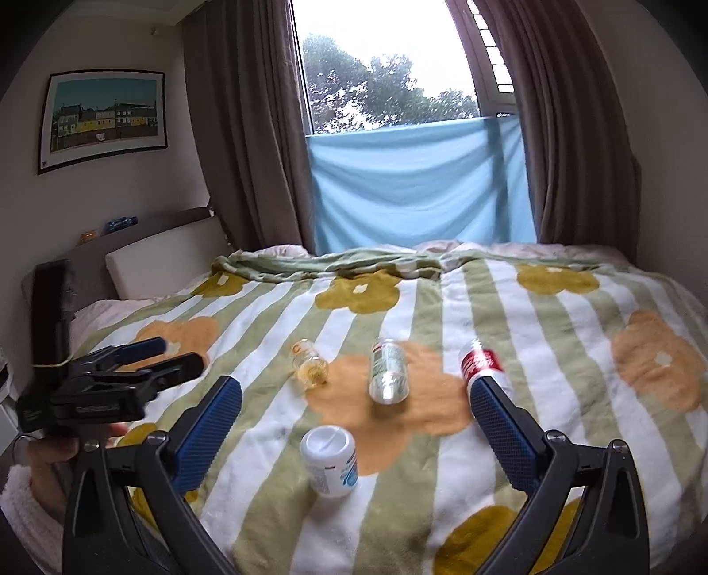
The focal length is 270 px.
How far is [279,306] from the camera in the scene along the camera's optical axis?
76.0 cm

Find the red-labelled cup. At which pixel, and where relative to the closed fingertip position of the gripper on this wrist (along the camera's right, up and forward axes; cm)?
(480, 364), offset (17.5, -5.0, 21.6)

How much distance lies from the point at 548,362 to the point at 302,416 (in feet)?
1.400

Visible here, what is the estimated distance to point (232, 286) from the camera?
90.3 centimetres

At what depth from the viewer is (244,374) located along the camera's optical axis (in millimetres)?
516

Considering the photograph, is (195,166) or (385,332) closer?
(385,332)

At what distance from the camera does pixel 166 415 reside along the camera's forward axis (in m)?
0.393

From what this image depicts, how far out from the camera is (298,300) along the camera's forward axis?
0.777 meters

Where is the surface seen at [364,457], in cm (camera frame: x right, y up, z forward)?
(1.3, -20.0, 31.1)

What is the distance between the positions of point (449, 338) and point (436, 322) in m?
0.069

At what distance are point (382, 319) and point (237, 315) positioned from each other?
1.354 ft

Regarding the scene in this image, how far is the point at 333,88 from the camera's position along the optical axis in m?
1.054

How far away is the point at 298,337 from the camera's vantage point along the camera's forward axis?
624 millimetres

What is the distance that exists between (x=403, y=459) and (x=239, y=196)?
134.7 cm

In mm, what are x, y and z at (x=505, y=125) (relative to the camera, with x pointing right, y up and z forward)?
(692, 811, 914)

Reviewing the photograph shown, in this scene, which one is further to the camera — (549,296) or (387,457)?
(549,296)

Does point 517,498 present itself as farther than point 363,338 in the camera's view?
No

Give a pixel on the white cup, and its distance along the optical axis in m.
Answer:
[330,460], 0.245 m

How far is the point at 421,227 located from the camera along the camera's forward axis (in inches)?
48.84

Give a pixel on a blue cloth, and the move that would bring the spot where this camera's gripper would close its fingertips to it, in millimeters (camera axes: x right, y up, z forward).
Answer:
(421, 186), offset (309, 576, 1035)
